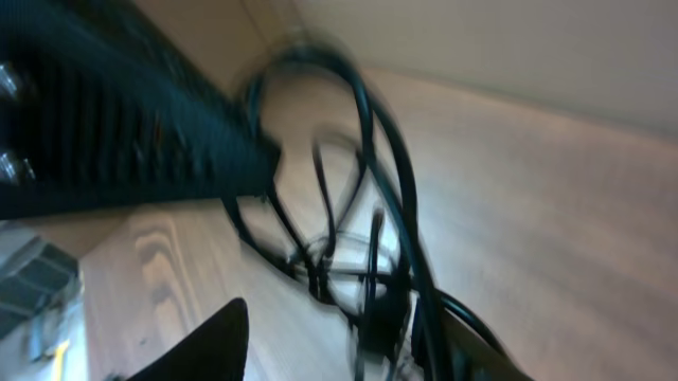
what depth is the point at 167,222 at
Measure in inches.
29.3 in
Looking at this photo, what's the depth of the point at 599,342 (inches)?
12.5 in
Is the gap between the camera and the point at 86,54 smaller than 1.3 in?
No
